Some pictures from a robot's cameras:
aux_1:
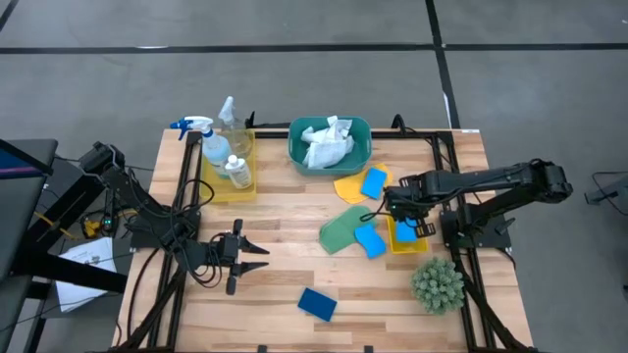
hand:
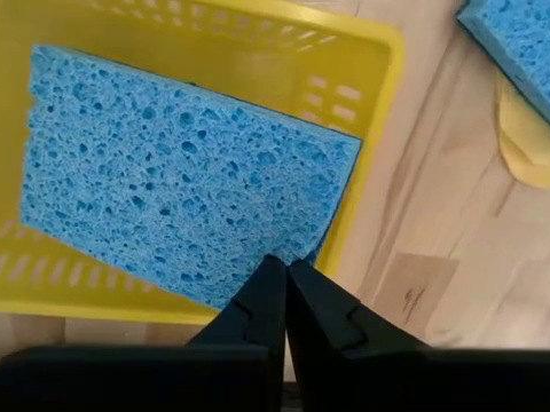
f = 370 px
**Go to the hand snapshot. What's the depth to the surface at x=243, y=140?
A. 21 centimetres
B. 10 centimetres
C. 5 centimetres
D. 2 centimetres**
B. 10 centimetres

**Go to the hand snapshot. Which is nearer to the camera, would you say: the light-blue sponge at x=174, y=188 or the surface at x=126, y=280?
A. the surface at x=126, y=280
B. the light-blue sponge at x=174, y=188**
B. the light-blue sponge at x=174, y=188

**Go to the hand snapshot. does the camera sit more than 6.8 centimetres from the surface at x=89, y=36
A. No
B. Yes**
B. Yes

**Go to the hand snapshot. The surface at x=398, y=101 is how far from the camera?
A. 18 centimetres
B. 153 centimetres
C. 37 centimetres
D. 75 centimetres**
A. 18 centimetres

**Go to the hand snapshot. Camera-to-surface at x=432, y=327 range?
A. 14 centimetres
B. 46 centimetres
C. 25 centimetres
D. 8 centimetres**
C. 25 centimetres

